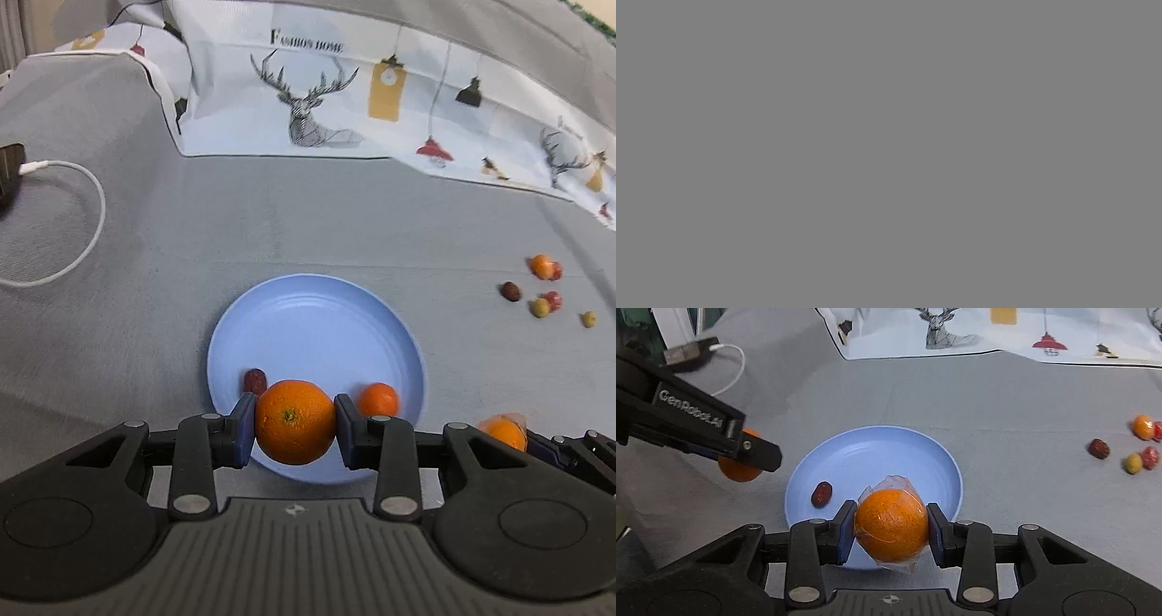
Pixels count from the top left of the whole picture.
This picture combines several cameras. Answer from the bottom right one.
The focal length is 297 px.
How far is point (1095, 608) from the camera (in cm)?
4.4
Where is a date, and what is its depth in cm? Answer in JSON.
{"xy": [821, 494], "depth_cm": 32.2}
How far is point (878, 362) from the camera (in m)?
0.570
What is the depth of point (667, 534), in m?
0.221
